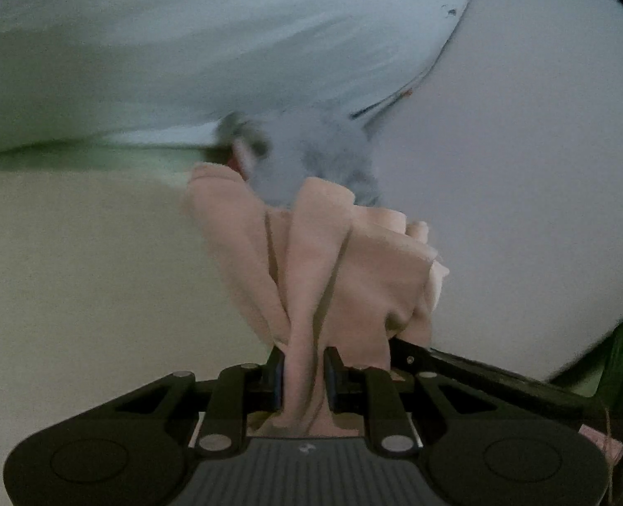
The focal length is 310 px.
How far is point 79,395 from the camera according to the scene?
165 millimetres

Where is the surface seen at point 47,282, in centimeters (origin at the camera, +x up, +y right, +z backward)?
(-2.1, -24.5, -20.6)

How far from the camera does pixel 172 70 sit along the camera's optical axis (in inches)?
13.15

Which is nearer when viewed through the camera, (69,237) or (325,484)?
(325,484)

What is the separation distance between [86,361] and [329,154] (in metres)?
0.410

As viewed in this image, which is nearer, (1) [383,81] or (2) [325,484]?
(2) [325,484]

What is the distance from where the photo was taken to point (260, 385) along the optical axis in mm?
92

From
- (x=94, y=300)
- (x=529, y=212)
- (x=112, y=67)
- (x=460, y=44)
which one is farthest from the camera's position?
(x=460, y=44)

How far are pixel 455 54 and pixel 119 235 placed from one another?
0.659m

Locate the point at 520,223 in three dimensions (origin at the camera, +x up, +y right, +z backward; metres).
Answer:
(0.054, 0.340, -0.417)

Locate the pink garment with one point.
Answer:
(307, 265)

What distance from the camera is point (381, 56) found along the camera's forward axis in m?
0.478

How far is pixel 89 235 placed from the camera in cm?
27.2

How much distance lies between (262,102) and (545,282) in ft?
1.801

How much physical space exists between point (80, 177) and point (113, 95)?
121 mm

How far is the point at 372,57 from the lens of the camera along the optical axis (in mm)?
474

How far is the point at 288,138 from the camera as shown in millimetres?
409

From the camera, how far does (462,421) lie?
59 mm
